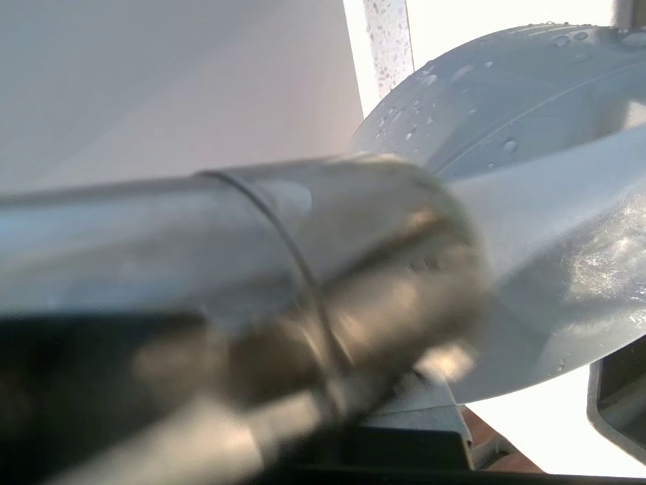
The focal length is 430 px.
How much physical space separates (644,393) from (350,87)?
0.34 metres

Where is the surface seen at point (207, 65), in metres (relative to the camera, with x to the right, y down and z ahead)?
(-0.081, -0.124, 0.297)

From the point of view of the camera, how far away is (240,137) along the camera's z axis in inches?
12.85

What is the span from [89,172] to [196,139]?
0.08 meters

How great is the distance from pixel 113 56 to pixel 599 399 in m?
0.45

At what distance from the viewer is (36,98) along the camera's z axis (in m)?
0.25

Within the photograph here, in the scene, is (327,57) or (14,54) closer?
(14,54)

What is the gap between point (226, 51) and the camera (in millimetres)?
301

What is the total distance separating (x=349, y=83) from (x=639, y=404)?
1.146 ft

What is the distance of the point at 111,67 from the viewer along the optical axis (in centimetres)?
26.5

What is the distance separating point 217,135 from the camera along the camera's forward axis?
1.036 feet

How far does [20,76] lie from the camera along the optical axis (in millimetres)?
242

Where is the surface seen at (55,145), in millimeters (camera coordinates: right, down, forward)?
(-170, -62, 262)

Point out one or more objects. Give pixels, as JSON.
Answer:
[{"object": "wet bowl", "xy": [560, 203]}, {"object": "chrome faucet spout", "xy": [257, 269]}]

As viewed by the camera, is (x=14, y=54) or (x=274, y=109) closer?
(x=14, y=54)

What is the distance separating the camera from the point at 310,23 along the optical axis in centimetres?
32.9

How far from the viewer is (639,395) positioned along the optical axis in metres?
0.37
